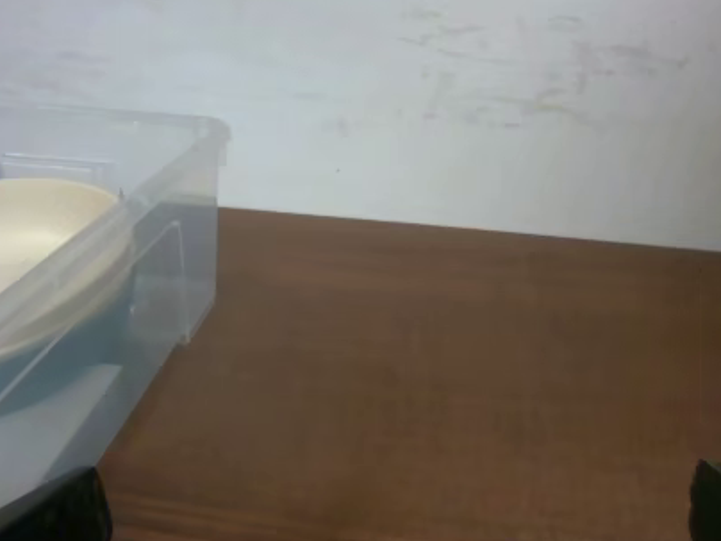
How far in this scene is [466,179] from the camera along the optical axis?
0.591m

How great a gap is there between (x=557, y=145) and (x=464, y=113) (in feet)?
0.318

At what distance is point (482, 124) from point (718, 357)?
0.293 metres

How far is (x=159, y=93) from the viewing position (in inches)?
23.26

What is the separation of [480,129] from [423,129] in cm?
5.6

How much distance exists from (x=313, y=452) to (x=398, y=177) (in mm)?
343

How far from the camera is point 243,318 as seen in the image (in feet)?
1.472

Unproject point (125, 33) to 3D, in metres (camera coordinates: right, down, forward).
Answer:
(-0.224, -0.227, 0.568)

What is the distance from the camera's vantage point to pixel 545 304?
486 millimetres

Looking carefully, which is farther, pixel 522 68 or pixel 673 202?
pixel 673 202

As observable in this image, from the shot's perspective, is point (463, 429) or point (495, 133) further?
point (495, 133)

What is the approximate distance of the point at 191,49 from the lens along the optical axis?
22.31 inches

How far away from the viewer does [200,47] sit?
56.5 cm

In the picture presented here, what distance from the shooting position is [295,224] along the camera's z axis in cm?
60.8

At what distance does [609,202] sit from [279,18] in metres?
0.370

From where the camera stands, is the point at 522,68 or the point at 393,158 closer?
the point at 522,68

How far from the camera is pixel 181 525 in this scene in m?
0.283

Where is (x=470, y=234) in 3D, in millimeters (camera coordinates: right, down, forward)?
(116, -37, 607)

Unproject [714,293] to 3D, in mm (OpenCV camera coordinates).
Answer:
(329, 21, 520)

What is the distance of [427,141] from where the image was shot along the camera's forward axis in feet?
1.896

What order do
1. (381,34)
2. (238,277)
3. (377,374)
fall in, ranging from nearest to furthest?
(377,374)
(238,277)
(381,34)

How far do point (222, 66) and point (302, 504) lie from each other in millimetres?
432

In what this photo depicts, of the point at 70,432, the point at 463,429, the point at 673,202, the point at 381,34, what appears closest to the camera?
the point at 70,432
